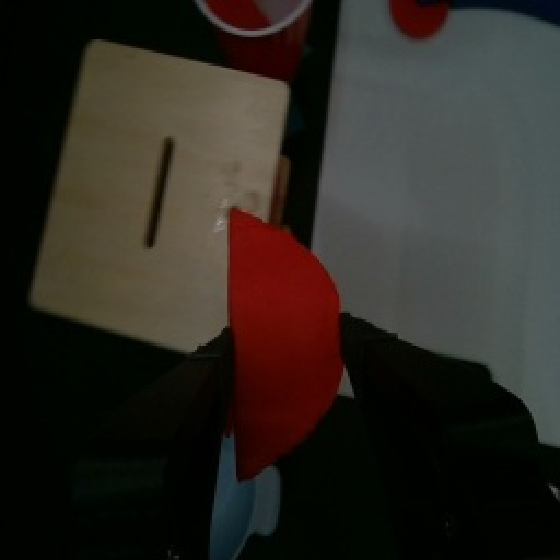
- the spot at pixel column 38, row 316 z distance from camera: 340 millimetres.
